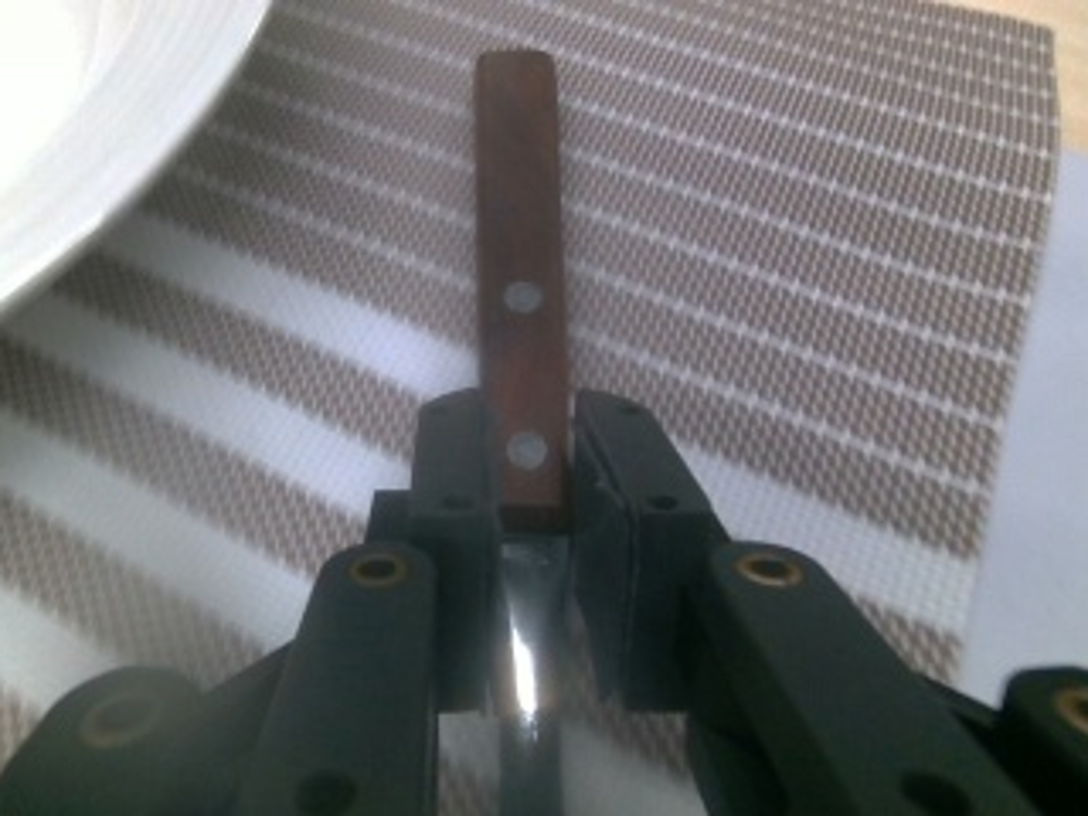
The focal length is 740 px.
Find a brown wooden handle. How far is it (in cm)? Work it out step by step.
Location: (518, 195)
Edge pixels: (481, 293), (563, 291)
Size in pixels = √((563 - 481)² + (293 - 291)²) = 82 px
True size ≈ 1.1 cm
Depth = focal length · true size / size in pixels = 740 · 1.1 / 82 = 9.9 cm
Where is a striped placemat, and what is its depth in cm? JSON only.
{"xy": [73, 515], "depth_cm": 11.4}
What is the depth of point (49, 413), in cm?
12.2
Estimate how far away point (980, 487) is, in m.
0.109
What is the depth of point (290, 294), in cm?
13.1
